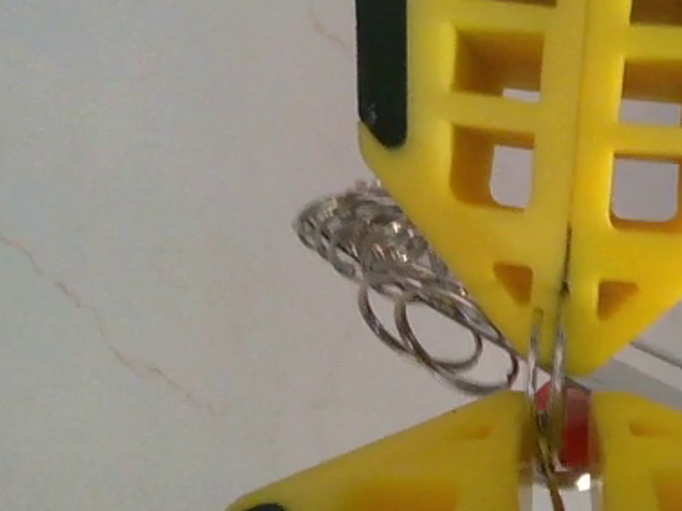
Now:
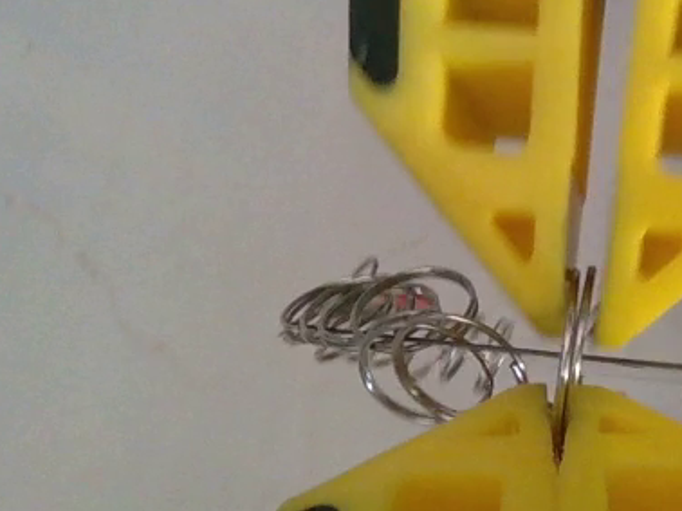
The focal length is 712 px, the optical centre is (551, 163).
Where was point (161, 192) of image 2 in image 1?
[131, 211]
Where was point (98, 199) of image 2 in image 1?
[67, 223]
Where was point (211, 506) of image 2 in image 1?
out of view
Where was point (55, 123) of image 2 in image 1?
[8, 146]
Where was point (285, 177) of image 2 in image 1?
[256, 188]
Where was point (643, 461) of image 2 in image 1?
on the gripper
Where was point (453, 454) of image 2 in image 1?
on the gripper
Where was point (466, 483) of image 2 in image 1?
on the gripper
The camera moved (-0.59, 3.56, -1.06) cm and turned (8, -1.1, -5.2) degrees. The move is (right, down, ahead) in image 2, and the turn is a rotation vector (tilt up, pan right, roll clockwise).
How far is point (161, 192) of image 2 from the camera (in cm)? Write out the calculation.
Same point in image 1: (131, 211)
Lens distortion: small
Without the rotation = (131, 211) rotated by (-8, 1.1, 5.2) degrees = (136, 273)
Parallax in y = 273 - 192 = 81 px
Pixels from centre = 273 - 163 = 110 px
Depth = (focal length × move down - pixels from centre × move ahead) / parallax = (712 × 3.56 - 110 × (-1.06)) / 81 = (2534.72 - (-116.6)) / 81 = 2651.32 / 81 = 32.7 cm
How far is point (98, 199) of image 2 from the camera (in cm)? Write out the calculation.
Same point in image 1: (67, 223)
Lens distortion: small
Without the rotation = (67, 223) rotated by (-8, 1.1, 5.2) degrees = (71, 279)
Parallax in y = 279 - 199 = 80 px
Pixels from centre = 279 - 163 = 116 px
Depth = (focal length × move down - pixels from centre × move ahead) / parallax = (712 × 3.56 - 116 × (-1.06)) / 80 = (2534.72 - (-122.96)) / 80 = 2657.68 / 80 = 33.2 cm
